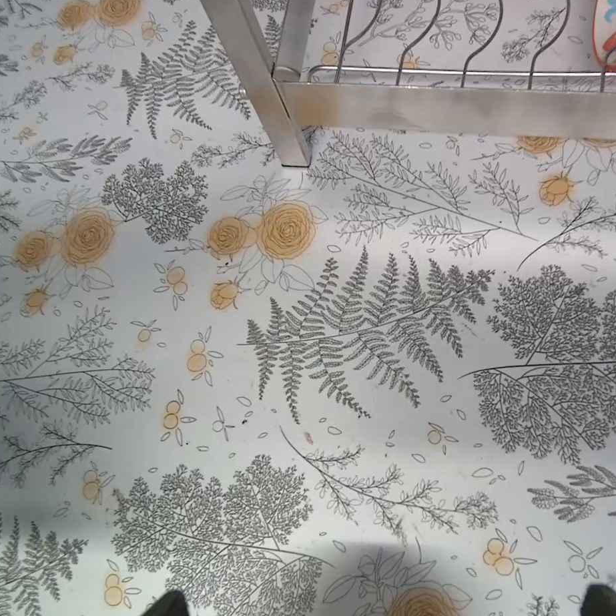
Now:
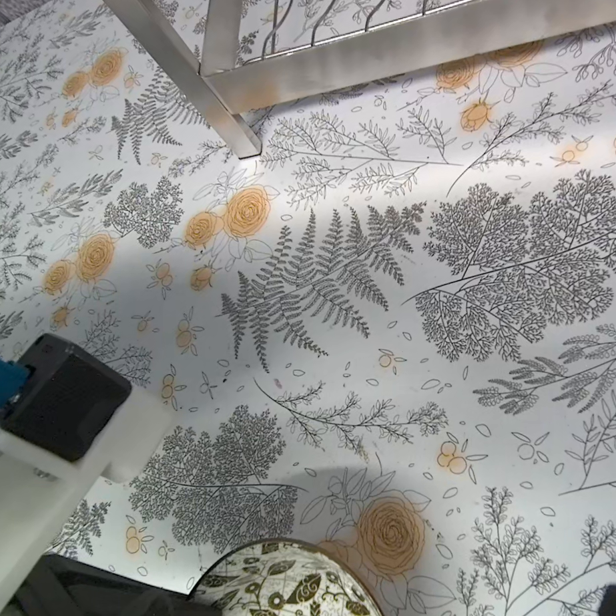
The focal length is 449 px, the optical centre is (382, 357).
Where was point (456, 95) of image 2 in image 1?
[537, 161]
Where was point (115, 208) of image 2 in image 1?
[119, 184]
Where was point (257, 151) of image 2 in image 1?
[306, 162]
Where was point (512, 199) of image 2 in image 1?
[586, 290]
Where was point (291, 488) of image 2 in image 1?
[316, 561]
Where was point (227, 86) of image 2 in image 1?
[299, 95]
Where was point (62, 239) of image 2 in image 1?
[44, 205]
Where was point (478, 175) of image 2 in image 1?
[553, 255]
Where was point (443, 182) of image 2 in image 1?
[515, 254]
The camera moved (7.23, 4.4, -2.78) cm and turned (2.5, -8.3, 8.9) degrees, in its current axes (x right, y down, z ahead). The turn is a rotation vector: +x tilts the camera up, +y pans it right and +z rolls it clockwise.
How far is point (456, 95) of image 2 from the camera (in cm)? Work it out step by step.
Match in image 1: (537, 161)
Lens distortion: small, but non-square pixels can throw off triangulation
Depth ≈ 30.8 cm
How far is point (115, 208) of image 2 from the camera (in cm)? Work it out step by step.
Match in image 1: (119, 184)
Lens distortion: small, but non-square pixels can throw off triangulation
Depth ≈ 38.7 cm
